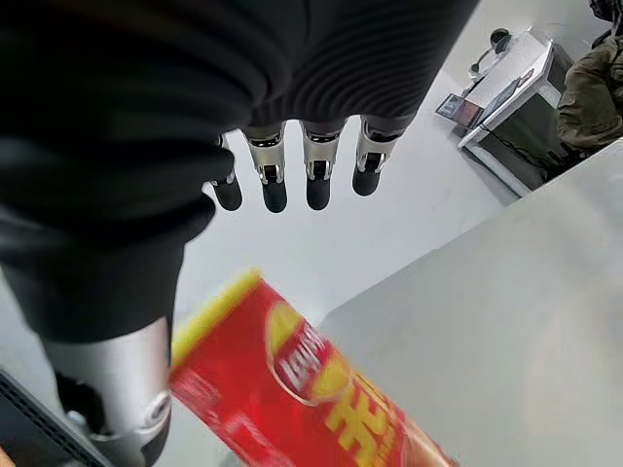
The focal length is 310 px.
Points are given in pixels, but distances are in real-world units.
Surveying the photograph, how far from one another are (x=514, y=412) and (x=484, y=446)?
0.033m

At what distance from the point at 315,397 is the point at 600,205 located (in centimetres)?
37.7

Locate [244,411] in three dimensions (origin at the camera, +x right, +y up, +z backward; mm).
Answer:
(-18, -57, -108)

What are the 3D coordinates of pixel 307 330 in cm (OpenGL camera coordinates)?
(0.5, -3.5, -13.2)

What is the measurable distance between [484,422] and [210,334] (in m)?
0.240

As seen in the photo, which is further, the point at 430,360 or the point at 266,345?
the point at 430,360

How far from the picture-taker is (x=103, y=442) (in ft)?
0.215

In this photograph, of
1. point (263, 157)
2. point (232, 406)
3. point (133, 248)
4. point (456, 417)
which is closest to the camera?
point (133, 248)

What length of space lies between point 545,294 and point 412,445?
245mm

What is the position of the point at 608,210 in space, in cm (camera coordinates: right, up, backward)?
(30.5, 3.7, -29.5)

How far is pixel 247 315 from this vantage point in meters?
0.121

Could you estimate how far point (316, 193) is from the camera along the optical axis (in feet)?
0.571

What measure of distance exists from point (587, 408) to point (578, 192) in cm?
29.5

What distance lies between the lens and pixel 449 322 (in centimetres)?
38.7

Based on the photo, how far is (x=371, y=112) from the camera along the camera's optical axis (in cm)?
8.3

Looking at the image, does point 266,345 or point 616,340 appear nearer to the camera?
point 266,345

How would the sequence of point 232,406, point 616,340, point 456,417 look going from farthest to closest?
point 456,417
point 616,340
point 232,406

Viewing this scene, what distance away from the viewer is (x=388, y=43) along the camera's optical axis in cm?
6.2

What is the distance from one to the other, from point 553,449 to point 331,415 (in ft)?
0.545

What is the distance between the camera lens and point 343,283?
921 mm

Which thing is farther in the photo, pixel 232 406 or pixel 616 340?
pixel 616 340

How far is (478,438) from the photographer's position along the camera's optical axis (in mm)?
231

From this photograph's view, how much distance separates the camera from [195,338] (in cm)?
11.2
